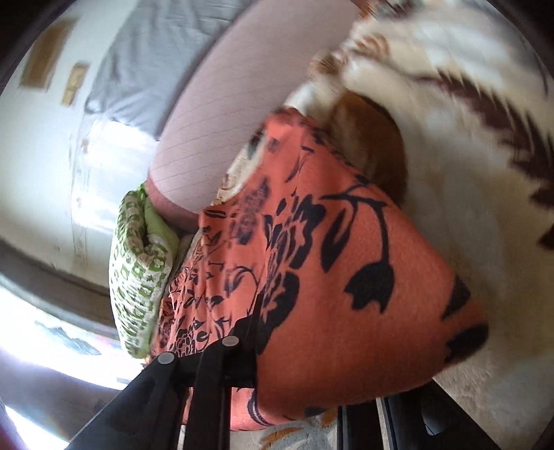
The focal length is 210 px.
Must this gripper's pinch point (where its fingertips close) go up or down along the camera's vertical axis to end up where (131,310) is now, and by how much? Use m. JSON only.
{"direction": "down", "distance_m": 0.143}

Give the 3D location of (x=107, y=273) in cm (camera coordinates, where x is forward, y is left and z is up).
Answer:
(94.2, 102.7, -17.3)

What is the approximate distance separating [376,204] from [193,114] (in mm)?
430

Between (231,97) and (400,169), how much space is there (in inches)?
13.78

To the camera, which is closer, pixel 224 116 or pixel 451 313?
pixel 451 313

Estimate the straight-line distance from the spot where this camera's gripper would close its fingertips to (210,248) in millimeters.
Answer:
161

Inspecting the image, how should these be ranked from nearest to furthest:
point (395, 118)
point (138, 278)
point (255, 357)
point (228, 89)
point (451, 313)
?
point (451, 313) → point (255, 357) → point (395, 118) → point (228, 89) → point (138, 278)

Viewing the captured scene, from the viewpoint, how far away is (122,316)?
0.469 meters

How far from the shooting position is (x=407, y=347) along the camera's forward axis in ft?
0.155

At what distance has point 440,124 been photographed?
8.7 centimetres

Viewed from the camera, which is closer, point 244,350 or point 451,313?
point 451,313

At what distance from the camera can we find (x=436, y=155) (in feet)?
0.302

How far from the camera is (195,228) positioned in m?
0.501

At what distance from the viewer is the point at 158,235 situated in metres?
0.458

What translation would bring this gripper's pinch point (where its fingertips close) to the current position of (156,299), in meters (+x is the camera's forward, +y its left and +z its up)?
(0.320, 0.308, -0.102)

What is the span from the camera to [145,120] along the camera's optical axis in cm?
41.2

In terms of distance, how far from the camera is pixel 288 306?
0.250 ft

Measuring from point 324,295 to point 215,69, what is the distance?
45.8cm

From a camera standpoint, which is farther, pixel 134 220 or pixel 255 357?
pixel 134 220

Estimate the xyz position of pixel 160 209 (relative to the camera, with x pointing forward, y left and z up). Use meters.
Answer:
(0.489, 0.316, 0.091)

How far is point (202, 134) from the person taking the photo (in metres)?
0.364

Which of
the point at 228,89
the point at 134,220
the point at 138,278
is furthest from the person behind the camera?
the point at 134,220

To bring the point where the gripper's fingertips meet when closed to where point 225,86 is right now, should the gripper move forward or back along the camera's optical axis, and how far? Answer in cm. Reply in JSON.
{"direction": "forward", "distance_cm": 18.2}

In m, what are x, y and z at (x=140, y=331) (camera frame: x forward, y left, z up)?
(0.478, 0.407, -0.254)

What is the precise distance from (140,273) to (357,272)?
496mm

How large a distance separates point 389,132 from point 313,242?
10.9cm

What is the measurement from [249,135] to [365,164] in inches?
11.68
